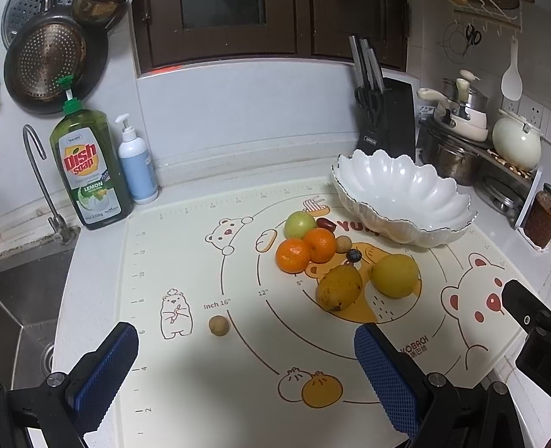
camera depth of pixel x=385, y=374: 7.8 centimetres
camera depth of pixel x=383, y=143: 57.9 centimetres
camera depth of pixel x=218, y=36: 47.1 centimetres
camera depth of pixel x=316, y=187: 54.1 centimetres
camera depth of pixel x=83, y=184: 36.7 centimetres
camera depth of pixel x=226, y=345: 26.3 centimetres
